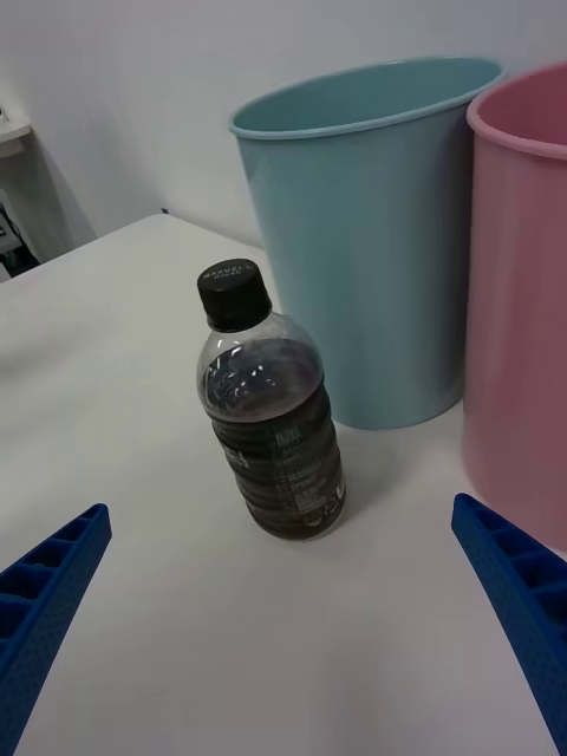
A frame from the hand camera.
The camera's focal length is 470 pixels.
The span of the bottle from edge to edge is 6.3 cm.
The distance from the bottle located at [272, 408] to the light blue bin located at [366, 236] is 11.2 cm.
